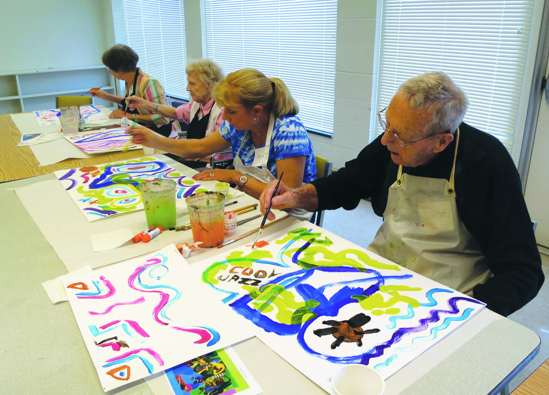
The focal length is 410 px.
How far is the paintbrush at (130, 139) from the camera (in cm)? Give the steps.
Opposite edges: (133, 124), (125, 152)
Physical size across the line of sight ≈ 16.6 cm
Size in the image = √((133 − 125)² + (152 − 124)²) = 29 px
Distance from the camera = focal length × physical size ÷ size in the image = 410 × 16.6 ÷ 29 = 234.7 cm
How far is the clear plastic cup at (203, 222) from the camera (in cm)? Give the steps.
Opposite edges: (205, 191), (205, 248)
Physical size across the line of sight ≈ 16.7 cm
Size in the image = 248 − 191 = 57 px
Distance from the camera = focal length × physical size ÷ size in the image = 410 × 16.7 ÷ 57 = 120.1 cm
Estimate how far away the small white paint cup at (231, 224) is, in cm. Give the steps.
Opposite edges: (231, 211), (229, 235)
Physical size across the line of sight ≈ 7.7 cm
Size in the image = √((231 − 229)² + (235 − 211)²) = 24 px
Distance from the camera = focal length × physical size ÷ size in the image = 410 × 7.7 ÷ 24 = 131.5 cm
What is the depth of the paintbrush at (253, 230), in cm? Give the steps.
Opposite edges: (216, 247), (289, 215)
Physical size across the line of sight ≈ 24.8 cm
Size in the image = √((289 − 216)² + (247 − 215)²) = 80 px
Distance from the camera = focal length × physical size ÷ size in the image = 410 × 24.8 ÷ 80 = 127.1 cm
